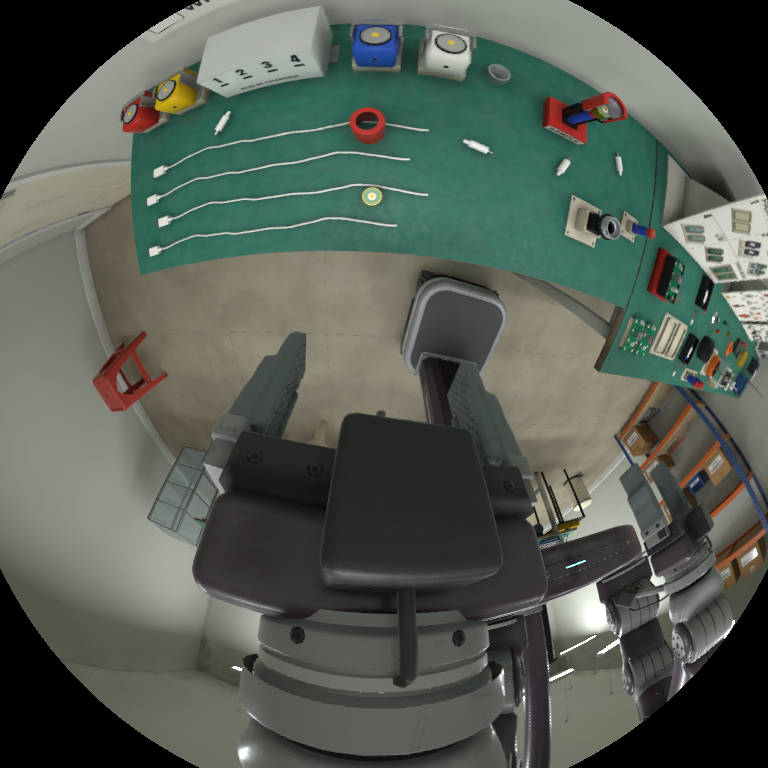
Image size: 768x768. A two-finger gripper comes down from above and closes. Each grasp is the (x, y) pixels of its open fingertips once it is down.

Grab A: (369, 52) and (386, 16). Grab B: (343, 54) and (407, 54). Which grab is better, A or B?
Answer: B

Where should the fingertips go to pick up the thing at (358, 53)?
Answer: [[344, 45], [409, 45]]

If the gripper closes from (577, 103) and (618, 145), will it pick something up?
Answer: No

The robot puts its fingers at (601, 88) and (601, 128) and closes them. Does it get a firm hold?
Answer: Yes

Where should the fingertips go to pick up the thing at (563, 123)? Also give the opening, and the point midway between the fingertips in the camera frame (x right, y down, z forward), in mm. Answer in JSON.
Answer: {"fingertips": [[589, 89], [612, 128]], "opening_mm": 63, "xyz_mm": [281, -355, 94]}

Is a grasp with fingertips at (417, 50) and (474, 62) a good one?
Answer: Yes

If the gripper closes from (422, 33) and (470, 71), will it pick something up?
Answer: Yes

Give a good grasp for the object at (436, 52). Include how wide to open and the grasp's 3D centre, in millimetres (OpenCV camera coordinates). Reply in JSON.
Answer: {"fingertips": [[414, 46], [477, 58]], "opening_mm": 84, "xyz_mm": [80, -425, 112]}

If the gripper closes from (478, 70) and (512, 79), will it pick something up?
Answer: Yes

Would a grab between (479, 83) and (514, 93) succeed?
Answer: No

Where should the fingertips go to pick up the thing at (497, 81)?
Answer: [[491, 61], [500, 91]]

